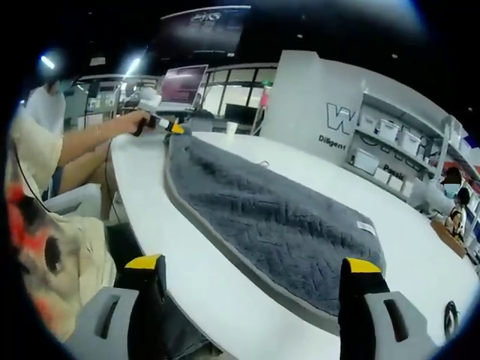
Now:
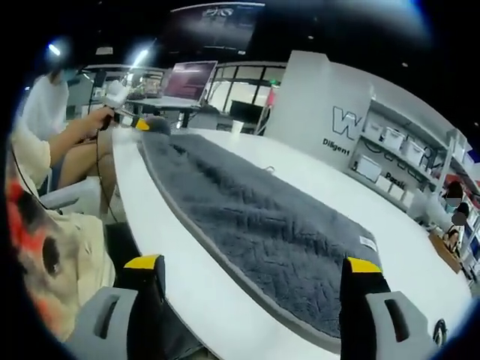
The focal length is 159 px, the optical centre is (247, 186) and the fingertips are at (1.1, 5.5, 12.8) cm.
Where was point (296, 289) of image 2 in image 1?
[290, 267]
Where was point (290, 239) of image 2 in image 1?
[284, 221]
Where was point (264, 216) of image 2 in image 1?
[257, 200]
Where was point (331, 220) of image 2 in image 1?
[327, 208]
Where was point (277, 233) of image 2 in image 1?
[271, 216]
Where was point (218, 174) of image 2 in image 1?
[213, 167]
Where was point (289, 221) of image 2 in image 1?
[281, 204]
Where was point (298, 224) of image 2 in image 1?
[291, 207]
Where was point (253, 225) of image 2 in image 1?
[247, 209]
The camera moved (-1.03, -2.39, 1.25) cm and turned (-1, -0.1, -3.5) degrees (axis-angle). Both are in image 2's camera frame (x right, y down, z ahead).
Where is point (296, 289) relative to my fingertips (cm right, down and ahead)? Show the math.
Match in image 1: (290, 267)
Lens distortion: too large to triangulate
Depth by eye ≈ 13.7 cm
Right of the camera ≈ 5.2 cm
Down from the camera ≈ 11.0 cm
From the fingertips = (right, down, depth) - fingertips = (5.2, 11.0, 13.7) - (1.1, 5.5, 12.8) = (4.1, 5.5, 0.9) cm
Between the fingers? no
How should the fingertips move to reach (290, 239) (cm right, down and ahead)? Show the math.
Match in image 1: (284, 221)
Lens distortion: too large to triangulate
Depth by eye ≈ 20.2 cm
Right of the camera ≈ 5.8 cm
Down from the camera ≈ 7.3 cm
From the fingertips = (right, down, depth) - fingertips = (5.8, 7.3, 20.2) - (1.1, 5.5, 12.8) = (4.7, 1.8, 7.4) cm
Between the fingers? no
